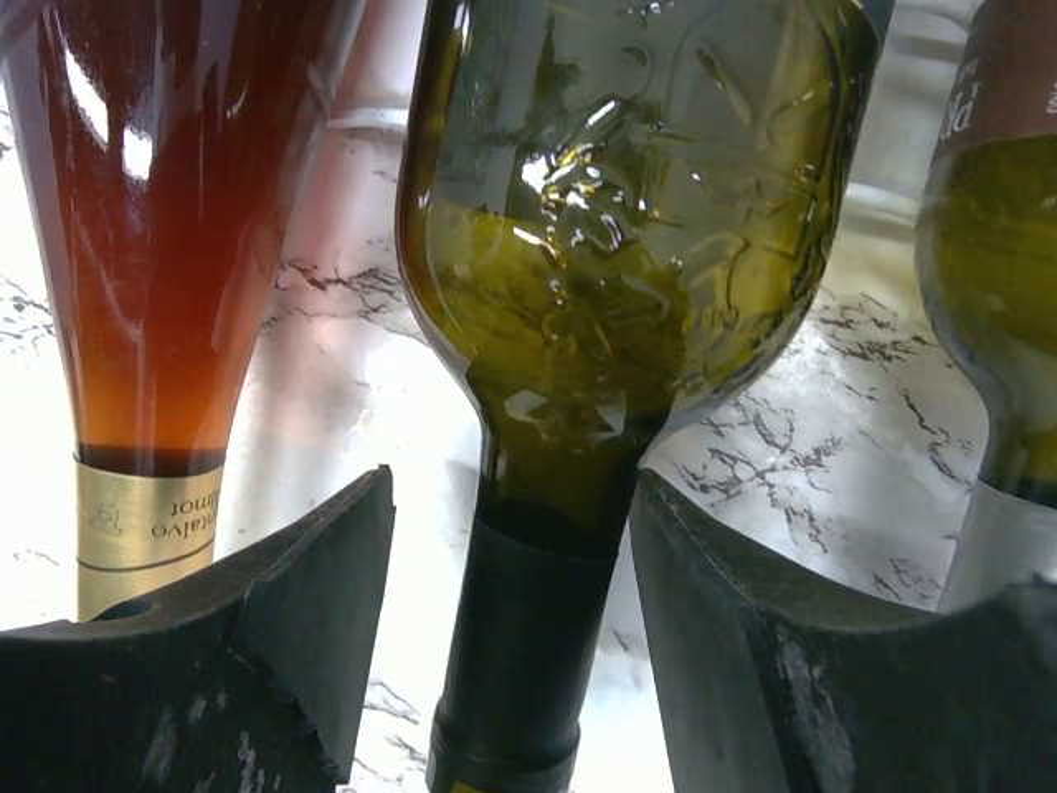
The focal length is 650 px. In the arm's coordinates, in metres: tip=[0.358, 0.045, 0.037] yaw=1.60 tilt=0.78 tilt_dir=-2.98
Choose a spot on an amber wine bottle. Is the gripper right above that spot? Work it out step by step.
Amber wine bottle: pixel (167, 116)
Spot straight below the gripper: (508, 486)
Offset right in the image ≈ -0.051 m
Offset up in the image ≈ 0.074 m
Image right, in the arm's axes = (cos(yaw), sin(yaw)) = (cos(1.60), sin(1.60)) = (-0.029, 1.000)
Image up, in the arm's axes = (-sin(yaw), cos(yaw)) = (-1.000, -0.029)
Move = offset right × image right + offset up × image up = -0.051 × (-0.029, 1.000) + 0.074 × (-1.000, -0.029) = (-0.073, -0.053) m
Goal = tip + move = (0.358, 0.045) + (-0.073, -0.053) = (0.285, -0.008) m
Length of the move = √((-0.073)² + (-0.053)²) = 0.090 m
Lined up (within 0.02 m)? 0.090 ≥ 0.02, so no
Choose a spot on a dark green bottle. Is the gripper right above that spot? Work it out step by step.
Dark green bottle: pixel (625, 174)
Spot straight below the gripper: (508, 486)
Offset right in the image ≈ 0.028 m
Offset up in the image ≈ 0.055 m
Image right, in the arm's axes = (cos(yaw), sin(yaw)) = (cos(1.60), sin(1.60)) = (-0.029, 1.000)
Image up, in the arm's axes = (-sin(yaw), cos(yaw)) = (-1.000, -0.029)
Move = offset right × image right + offset up × image up = 0.028 × (-0.029, 1.000) + 0.055 × (-1.000, -0.029) = (-0.056, 0.026) m
Goal = tip + move = (0.358, 0.045) + (-0.056, 0.026) = (0.302, 0.071) m
Length of the move = √((-0.056)² + 0.026²) = 0.062 m
Lined up (within 0.02 m)? 0.062 ≥ 0.02, so no
